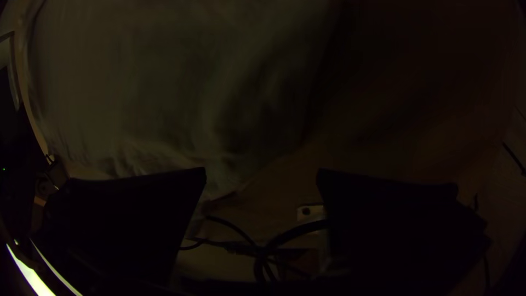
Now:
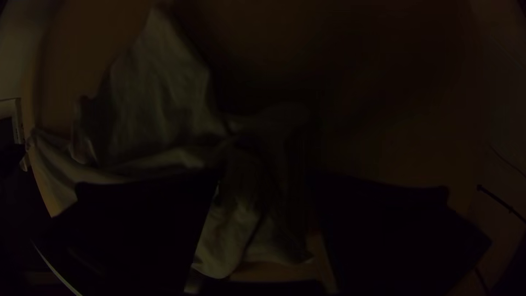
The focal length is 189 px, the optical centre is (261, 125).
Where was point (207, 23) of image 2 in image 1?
out of view
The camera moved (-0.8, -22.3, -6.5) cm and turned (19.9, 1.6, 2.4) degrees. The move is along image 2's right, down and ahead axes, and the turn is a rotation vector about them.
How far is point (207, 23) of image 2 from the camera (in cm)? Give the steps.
Same point in image 1: out of view, so can't triangulate
Estimated depth ≈ 12.4 cm
